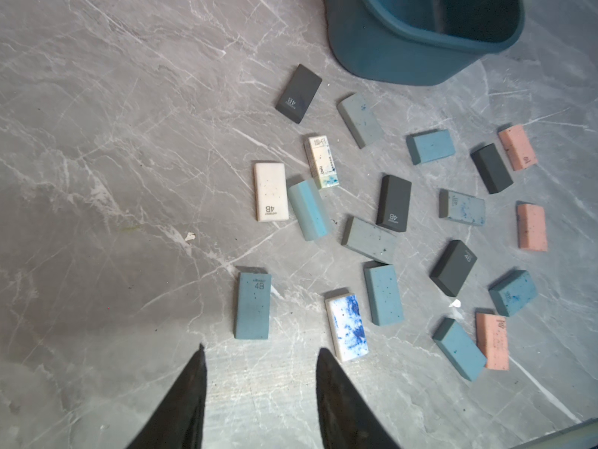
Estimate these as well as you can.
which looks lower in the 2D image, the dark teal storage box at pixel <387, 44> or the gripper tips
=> In the 2D image, the gripper tips appear lower than the dark teal storage box at pixel <387, 44>.
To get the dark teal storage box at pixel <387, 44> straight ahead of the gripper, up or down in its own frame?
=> It's up in the gripper's frame.
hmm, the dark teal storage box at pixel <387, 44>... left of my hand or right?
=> The dark teal storage box at pixel <387, 44>? right.
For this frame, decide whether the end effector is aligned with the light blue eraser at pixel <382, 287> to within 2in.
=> No.
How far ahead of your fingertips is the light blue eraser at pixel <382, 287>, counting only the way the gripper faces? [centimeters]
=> Still 10.2cm.
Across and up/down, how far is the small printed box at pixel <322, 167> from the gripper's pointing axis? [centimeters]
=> The gripper should go 5.0cm right and 3.0cm up.
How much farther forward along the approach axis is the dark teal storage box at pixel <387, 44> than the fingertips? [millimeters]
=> 172mm in the pointing direction.
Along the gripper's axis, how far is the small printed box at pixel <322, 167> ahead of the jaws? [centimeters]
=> 14.5cm or so.
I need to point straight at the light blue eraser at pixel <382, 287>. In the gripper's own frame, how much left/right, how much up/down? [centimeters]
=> It's 9.9cm right and 5.4cm down.
